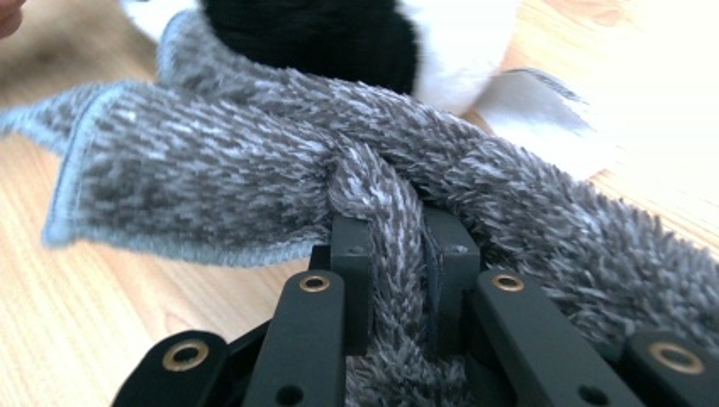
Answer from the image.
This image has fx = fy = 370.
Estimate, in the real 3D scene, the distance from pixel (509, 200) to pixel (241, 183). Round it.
0.07 meters
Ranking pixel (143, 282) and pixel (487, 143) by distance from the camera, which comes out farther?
pixel (143, 282)
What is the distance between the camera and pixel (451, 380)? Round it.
0.08 meters
